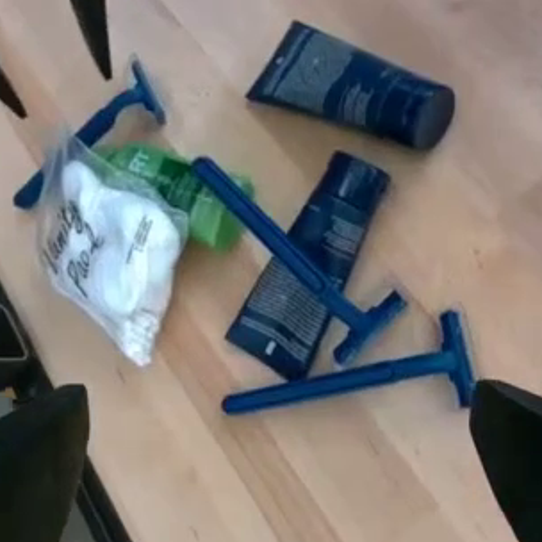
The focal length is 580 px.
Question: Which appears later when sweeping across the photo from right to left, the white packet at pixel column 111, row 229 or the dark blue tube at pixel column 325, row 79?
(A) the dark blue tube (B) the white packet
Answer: (B)

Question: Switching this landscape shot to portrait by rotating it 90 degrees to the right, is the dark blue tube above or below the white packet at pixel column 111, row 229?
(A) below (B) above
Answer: (A)

